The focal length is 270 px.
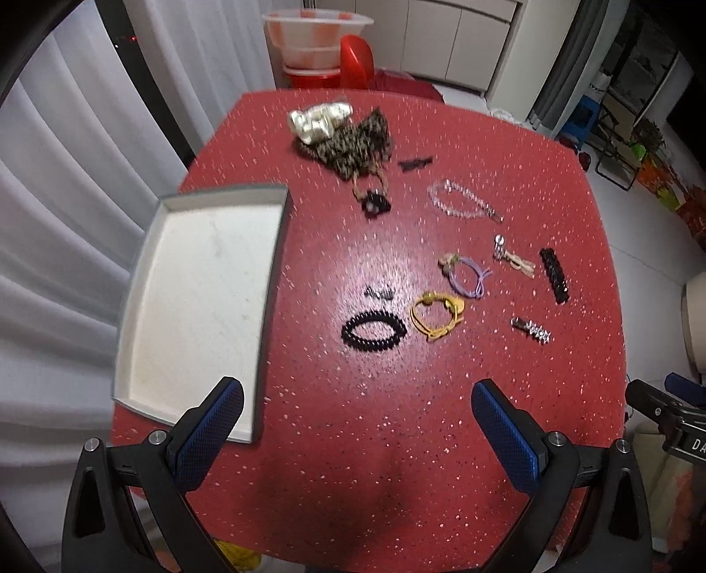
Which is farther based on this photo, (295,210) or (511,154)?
(511,154)

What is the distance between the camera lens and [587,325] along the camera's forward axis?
0.918 ft

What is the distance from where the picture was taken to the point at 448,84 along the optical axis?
132.4 cm

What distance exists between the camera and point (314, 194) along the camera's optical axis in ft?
1.090

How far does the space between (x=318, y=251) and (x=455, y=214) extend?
0.182 m

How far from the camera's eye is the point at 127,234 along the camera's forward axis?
0.376 meters

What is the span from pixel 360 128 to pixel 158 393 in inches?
17.41

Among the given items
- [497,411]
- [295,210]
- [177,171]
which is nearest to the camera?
[497,411]

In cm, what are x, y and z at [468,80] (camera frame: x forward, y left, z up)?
(119.0, -72.9, 140.8)

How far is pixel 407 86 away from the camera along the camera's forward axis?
2.626ft

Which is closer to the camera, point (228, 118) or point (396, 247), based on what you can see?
point (396, 247)

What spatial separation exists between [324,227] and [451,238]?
15.6 cm

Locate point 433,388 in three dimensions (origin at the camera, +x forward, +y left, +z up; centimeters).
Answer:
(26.1, -8.1, -9.2)

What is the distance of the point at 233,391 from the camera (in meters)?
0.098

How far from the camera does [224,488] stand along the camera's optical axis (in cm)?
22.3

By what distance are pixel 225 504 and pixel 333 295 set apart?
0.910 ft

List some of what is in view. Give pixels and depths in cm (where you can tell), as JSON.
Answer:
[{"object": "grey tray", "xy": [264, 282]}, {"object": "black coil tie", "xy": [374, 331]}, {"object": "red speckled table", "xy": [353, 441], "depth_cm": 24.5}]

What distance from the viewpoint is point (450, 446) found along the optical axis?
242 mm
